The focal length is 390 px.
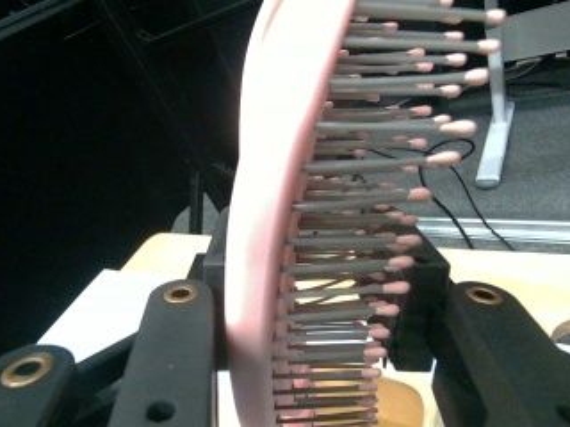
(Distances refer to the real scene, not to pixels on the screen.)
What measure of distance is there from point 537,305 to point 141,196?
4.360 ft

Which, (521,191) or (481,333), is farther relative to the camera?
(521,191)

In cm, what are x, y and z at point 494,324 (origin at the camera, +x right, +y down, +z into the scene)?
(3.5, 1.9, 6.6)

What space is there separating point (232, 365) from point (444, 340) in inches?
1.58

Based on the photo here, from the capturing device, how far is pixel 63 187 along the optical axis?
1148 mm

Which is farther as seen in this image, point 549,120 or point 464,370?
point 549,120

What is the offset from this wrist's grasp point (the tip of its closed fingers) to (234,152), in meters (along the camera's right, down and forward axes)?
(-0.215, -0.259, 1.474)

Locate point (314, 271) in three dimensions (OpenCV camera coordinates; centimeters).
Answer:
(0.5, 1.1, 7.3)

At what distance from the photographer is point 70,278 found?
3.901ft

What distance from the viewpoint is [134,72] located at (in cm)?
123.1

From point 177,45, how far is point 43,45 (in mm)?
389

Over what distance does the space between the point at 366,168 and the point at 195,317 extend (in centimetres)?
4.0

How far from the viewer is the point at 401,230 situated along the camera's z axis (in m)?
0.079

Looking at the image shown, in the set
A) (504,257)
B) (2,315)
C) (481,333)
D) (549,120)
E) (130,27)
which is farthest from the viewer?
(549,120)

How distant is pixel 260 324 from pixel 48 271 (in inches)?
50.54

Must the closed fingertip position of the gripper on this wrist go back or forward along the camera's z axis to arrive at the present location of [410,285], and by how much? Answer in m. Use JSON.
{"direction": "back", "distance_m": 0.036}

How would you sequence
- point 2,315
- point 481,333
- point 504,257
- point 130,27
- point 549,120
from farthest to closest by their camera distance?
point 549,120, point 130,27, point 2,315, point 504,257, point 481,333

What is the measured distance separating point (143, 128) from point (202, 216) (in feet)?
1.323

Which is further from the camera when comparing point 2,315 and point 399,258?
point 2,315

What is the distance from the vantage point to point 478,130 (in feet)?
4.993

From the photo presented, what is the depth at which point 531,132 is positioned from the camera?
140.0 cm

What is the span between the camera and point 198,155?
144.7 cm

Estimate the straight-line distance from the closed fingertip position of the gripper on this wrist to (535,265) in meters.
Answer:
0.298

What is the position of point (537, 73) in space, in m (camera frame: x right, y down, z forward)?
(1.060, -0.590, 1.662)

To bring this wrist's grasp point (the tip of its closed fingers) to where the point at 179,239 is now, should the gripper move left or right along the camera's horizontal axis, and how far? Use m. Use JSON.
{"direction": "left", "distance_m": 0.163}

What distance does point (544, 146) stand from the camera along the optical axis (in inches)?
52.20

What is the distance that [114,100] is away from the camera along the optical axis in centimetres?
127.5
